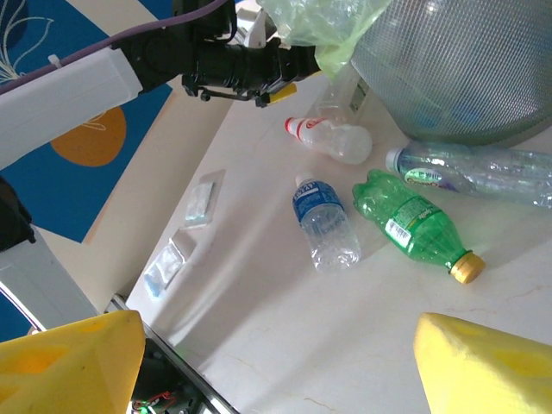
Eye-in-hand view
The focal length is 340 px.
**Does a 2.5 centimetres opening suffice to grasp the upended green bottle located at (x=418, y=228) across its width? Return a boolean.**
False

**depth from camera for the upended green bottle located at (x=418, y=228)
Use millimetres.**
Roughly 348 millimetres.

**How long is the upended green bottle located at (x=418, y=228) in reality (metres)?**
Roughly 0.152 metres.

